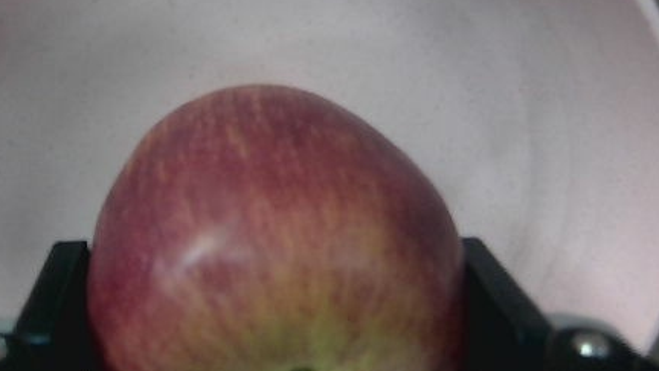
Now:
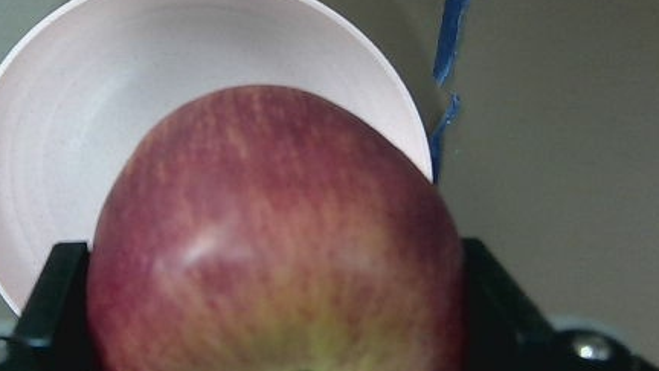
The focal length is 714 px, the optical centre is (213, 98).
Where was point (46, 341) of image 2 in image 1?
on the gripper
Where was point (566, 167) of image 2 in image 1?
out of view
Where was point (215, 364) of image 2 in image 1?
moved
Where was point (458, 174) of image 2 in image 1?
out of view
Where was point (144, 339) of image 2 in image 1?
moved
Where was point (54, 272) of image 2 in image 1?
on the gripper
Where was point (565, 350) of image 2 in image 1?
on the gripper
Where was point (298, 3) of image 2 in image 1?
out of view
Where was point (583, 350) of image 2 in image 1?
on the gripper
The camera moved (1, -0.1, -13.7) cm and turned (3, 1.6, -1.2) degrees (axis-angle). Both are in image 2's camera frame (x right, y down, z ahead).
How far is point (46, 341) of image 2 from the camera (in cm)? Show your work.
Match in image 1: it moves with the camera, so can't triangulate
Depth: about 11.3 cm
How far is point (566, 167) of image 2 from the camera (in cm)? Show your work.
Match in image 1: out of view, so can't triangulate
Depth: about 31.9 cm
